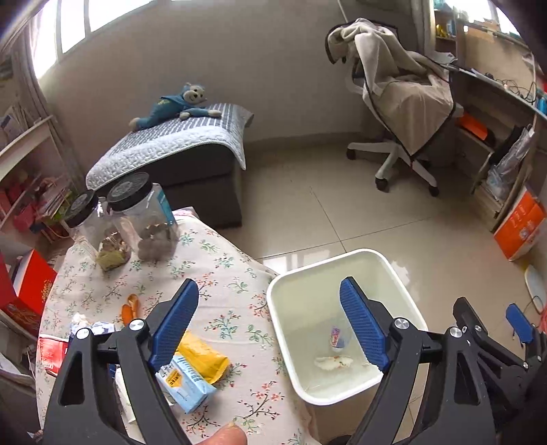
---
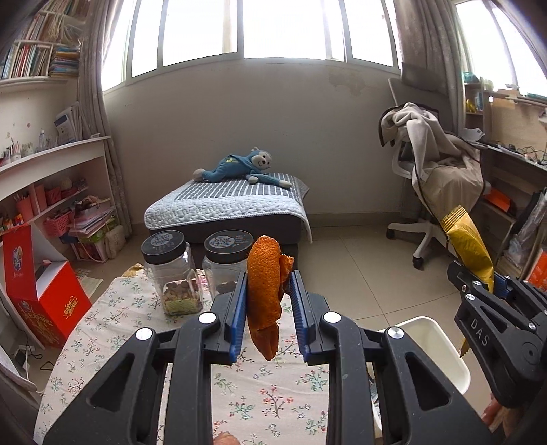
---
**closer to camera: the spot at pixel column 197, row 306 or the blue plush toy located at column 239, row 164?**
the spot at pixel column 197, row 306

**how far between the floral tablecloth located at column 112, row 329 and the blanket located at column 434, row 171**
about 118.8 cm

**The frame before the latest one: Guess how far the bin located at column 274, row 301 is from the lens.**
about 31.8 cm

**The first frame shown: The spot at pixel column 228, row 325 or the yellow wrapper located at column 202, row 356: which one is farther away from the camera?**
the spot at pixel column 228, row 325

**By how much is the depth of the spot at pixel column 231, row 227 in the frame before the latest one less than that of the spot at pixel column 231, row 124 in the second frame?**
25.5 cm

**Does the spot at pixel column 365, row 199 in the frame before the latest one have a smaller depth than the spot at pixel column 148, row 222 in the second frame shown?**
nope

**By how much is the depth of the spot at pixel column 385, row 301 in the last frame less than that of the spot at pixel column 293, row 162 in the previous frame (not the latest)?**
38.6 cm

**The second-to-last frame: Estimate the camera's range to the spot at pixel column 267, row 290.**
about 34.1 cm

